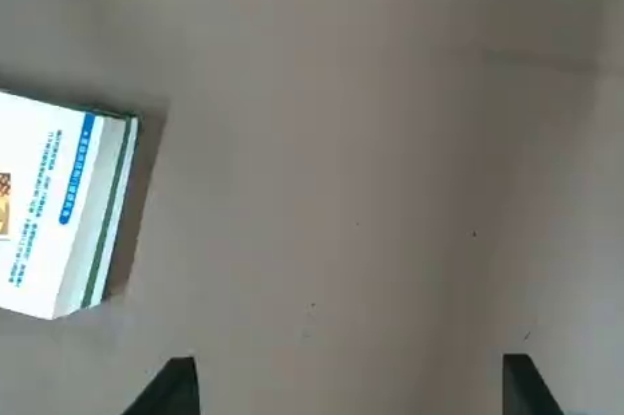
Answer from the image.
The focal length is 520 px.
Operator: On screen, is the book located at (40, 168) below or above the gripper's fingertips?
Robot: above
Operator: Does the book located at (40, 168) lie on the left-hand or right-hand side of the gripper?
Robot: left
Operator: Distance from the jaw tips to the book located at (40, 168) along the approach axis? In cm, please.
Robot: 26.3
